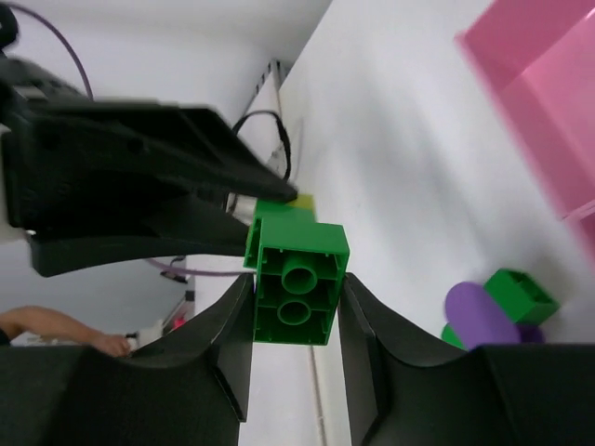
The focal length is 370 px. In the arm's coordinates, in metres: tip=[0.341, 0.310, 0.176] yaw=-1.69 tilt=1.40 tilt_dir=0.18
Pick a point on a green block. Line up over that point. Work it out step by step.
Green block: at (525, 302)
Spot straight below the gripper: (297, 280)
Error right in the image: about 0.008 m
Error up in the image: about 0.003 m
Image right, in the arm's axes = (cos(yaw), sin(yaw)) = (cos(-1.69), sin(-1.69)) = (-0.119, -0.993)
Image up, in the arm's axes = (-sin(yaw), cos(yaw)) = (0.993, -0.119)
Move = error right * image right + error up * image up = 0.008 * (-0.119, -0.993) + 0.003 * (0.993, -0.119) = (0.002, -0.008) m
Target = tip + move = (0.341, 0.310) + (0.002, -0.008) = (0.343, 0.302) m
Length of the move = sqrt(0.002^2 + (-0.008)^2) = 0.008 m
Lined up before moving (within 0.02 m)? 0.008 < 0.02, so yes
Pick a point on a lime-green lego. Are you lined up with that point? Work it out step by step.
Lime-green lego: at (298, 255)
Spot straight below the gripper: (297, 280)
Error right in the image: about 0.018 m
Error up in the image: about 0.004 m
Image right, in the arm's axes = (cos(yaw), sin(yaw)) = (cos(-1.69), sin(-1.69)) = (-0.119, -0.993)
Image up, in the arm's axes = (-sin(yaw), cos(yaw)) = (0.993, -0.119)
Move = error right * image right + error up * image up = 0.018 * (-0.119, -0.993) + 0.004 * (0.993, -0.119) = (0.002, -0.018) m
Target = tip + move = (0.341, 0.310) + (0.002, -0.018) = (0.343, 0.292) m
Length of the move = sqrt(0.002^2 + (-0.018)^2) = 0.018 m
Lined up (within 0.02 m)? 0.018 < 0.02, so yes
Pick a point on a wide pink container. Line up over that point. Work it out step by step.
Wide pink container: at (530, 48)
Spot straight below the gripper: (297, 280)
Error right in the image: about 0.046 m
Error up in the image: about 0.179 m
Image right, in the arm's axes = (cos(yaw), sin(yaw)) = (cos(-1.69), sin(-1.69)) = (-0.119, -0.993)
Image up, in the arm's axes = (-sin(yaw), cos(yaw)) = (0.993, -0.119)
Move = error right * image right + error up * image up = 0.046 * (-0.119, -0.993) + 0.179 * (0.993, -0.119) = (0.172, -0.067) m
Target = tip + move = (0.341, 0.310) + (0.172, -0.067) = (0.513, 0.243) m
Length of the move = sqrt(0.172^2 + (-0.067)^2) = 0.185 m
Lined up before moving (within 0.02 m)? 0.185 >= 0.02, so no
